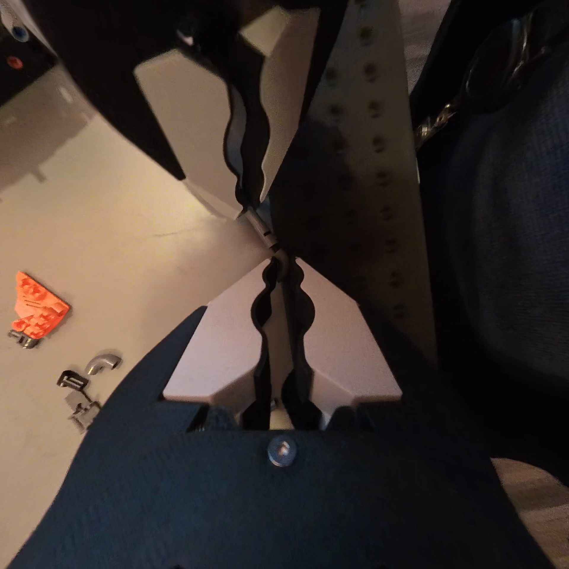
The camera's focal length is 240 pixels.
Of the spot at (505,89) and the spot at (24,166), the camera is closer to the spot at (505,89).
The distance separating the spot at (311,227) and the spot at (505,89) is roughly 100 mm.
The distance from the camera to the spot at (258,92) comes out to 86 mm.
